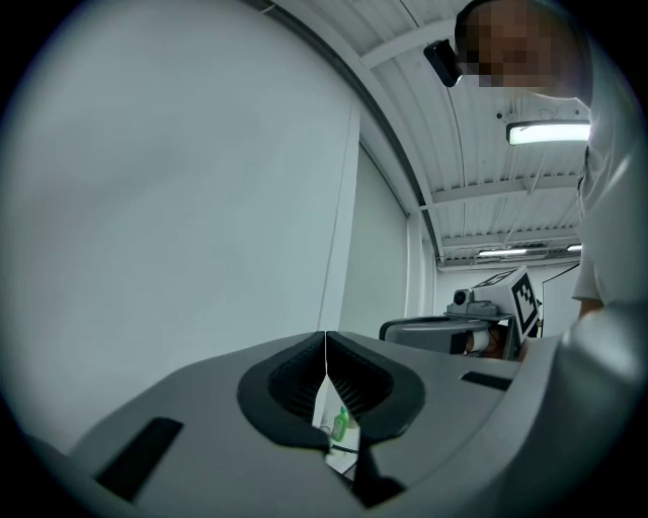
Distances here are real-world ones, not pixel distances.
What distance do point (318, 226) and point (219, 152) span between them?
31.6 cm

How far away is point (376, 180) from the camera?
4.268 ft

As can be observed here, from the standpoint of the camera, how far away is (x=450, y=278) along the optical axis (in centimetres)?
388.3

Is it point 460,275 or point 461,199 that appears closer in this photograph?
point 461,199

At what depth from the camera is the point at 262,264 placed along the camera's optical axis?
1.042 ft

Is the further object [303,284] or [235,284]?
[303,284]

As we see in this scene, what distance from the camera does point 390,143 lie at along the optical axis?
1.229m

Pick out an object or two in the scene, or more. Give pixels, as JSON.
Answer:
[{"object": "green bottle", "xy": [340, 423]}]

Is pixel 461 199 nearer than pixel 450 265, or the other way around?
pixel 461 199

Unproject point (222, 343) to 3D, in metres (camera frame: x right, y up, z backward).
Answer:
(-0.194, -0.162, -0.238)

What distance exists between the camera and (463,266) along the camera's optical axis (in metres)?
3.669

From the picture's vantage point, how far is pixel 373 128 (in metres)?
1.023

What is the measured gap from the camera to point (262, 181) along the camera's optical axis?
0.325 m

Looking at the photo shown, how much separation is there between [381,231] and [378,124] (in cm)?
97.0

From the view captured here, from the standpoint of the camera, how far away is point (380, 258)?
1.165 m

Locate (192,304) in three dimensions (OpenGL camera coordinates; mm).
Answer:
(-228, -79, -212)

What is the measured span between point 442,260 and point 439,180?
3055 mm

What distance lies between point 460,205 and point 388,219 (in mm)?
1824
